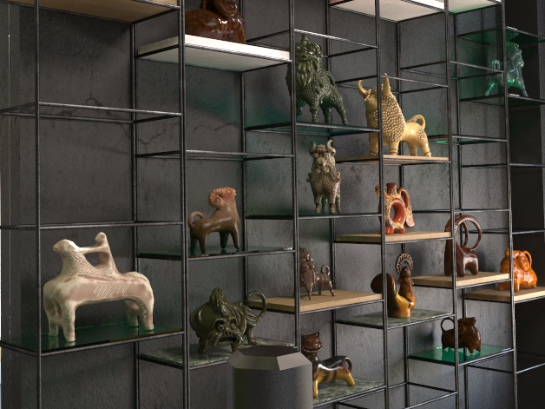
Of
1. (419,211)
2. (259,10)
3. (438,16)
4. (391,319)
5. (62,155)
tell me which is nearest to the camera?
(62,155)

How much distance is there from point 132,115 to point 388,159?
1090 millimetres

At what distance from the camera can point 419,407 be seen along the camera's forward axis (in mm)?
3690

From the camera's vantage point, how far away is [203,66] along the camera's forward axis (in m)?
2.77

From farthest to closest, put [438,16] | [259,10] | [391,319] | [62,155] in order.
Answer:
[438,16]
[391,319]
[259,10]
[62,155]

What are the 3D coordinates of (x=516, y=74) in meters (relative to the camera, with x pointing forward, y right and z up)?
(4.03, 1.28, 0.68)

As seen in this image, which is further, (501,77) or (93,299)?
(501,77)

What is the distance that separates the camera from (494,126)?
13.8 ft

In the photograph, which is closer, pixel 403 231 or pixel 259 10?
pixel 259 10

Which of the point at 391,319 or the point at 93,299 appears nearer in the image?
the point at 93,299

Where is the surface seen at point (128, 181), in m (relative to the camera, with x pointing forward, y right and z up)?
(2.55, -0.48, 0.08)

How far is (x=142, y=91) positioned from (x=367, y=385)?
1.43 meters

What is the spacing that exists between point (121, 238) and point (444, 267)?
174 cm

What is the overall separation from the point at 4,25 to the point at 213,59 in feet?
2.31

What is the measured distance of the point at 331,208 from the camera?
2924 millimetres

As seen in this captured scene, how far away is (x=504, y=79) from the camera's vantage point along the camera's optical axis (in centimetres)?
377

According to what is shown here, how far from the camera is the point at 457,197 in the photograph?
13.0 ft

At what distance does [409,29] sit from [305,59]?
3.36ft

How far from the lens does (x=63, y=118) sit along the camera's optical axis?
2.38 m

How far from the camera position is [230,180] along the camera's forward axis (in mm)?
2871

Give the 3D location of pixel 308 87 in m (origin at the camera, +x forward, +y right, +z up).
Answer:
(2.89, 0.14, 0.44)

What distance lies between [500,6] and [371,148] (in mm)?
1557

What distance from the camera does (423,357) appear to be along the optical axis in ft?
11.7
